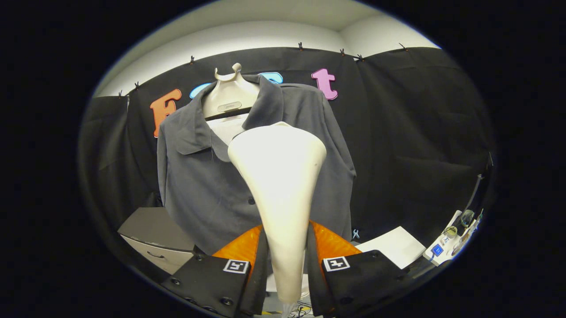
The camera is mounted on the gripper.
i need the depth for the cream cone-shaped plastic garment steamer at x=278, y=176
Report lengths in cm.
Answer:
12.0 cm.
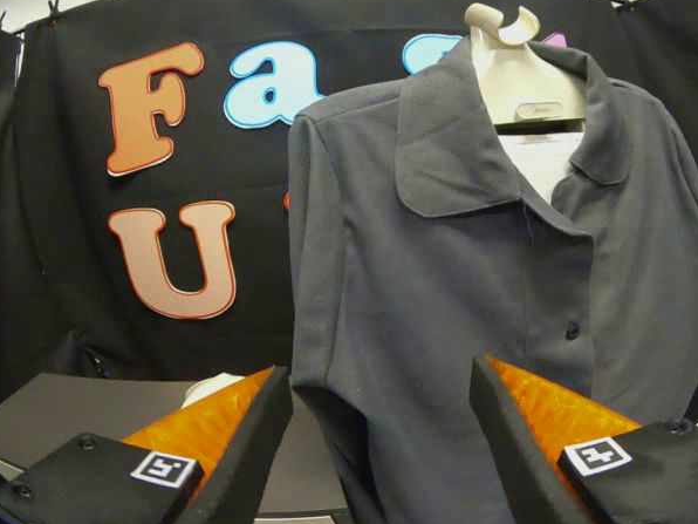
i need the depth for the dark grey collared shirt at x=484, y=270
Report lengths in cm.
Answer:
27.7 cm.
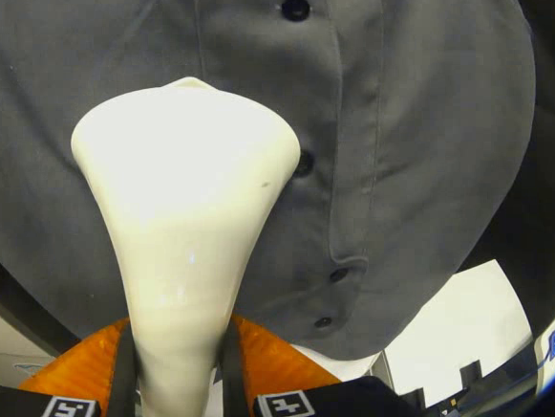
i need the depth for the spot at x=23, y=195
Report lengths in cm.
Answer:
14.1 cm.
